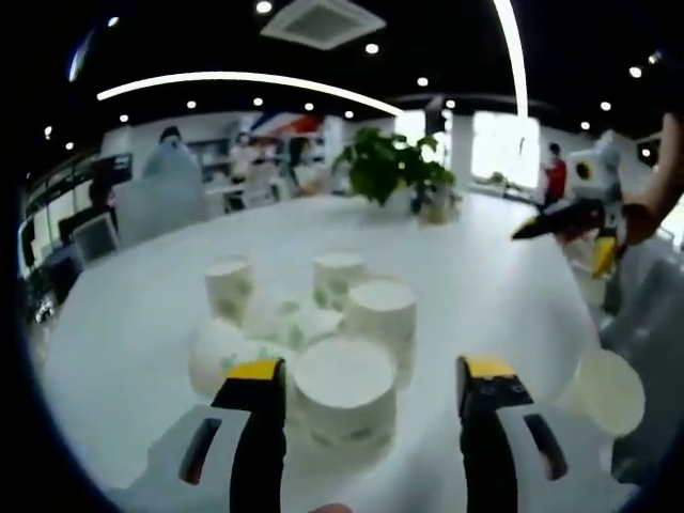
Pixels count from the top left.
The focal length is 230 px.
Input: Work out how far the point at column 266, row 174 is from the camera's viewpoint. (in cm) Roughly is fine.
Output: About 248 centimetres.
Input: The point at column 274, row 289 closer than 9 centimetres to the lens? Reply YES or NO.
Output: NO.
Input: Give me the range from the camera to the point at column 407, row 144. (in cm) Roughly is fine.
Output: About 62 centimetres.
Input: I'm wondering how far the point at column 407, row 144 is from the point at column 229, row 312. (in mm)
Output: About 647 millimetres.
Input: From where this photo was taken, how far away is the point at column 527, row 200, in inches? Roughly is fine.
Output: About 90 inches.
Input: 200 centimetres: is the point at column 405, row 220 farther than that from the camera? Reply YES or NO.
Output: NO.
